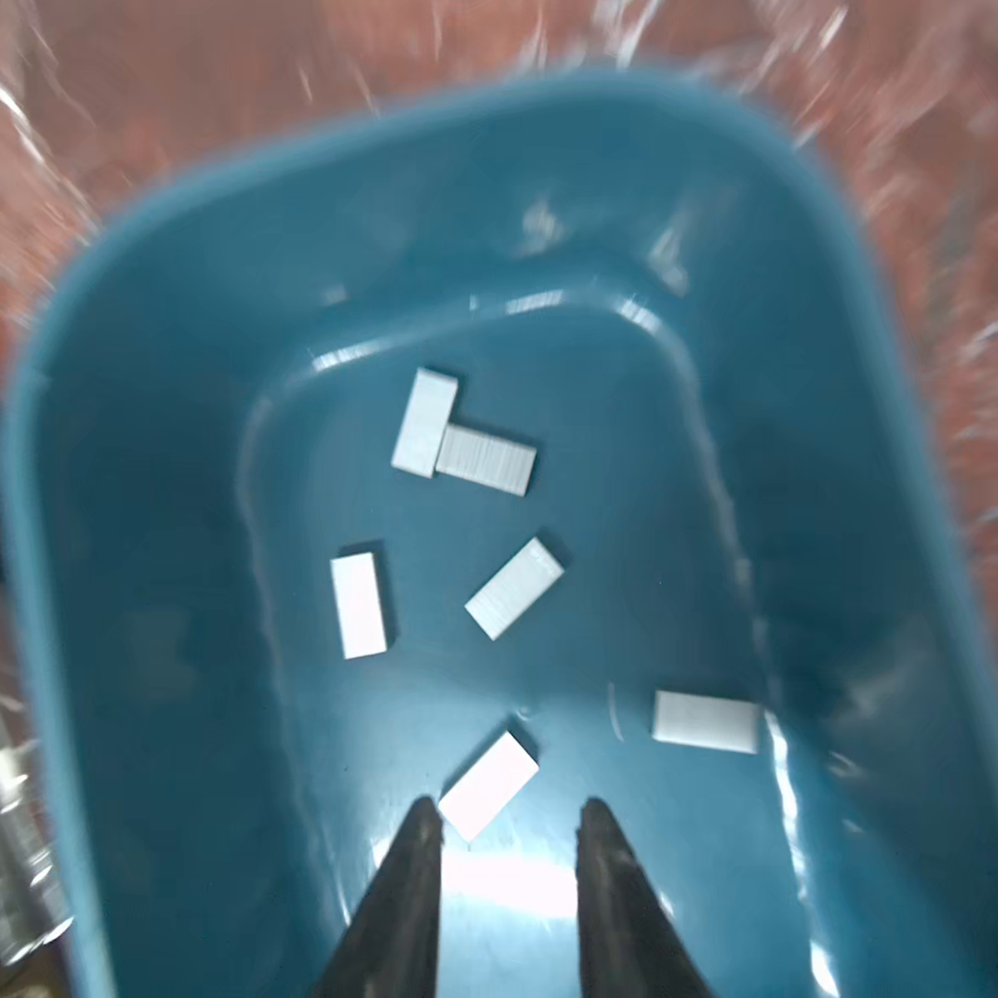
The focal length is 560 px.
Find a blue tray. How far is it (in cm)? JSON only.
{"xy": [585, 240], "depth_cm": 14.1}
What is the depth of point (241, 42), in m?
0.18
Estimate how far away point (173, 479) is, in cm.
14.7
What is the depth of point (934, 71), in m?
0.17
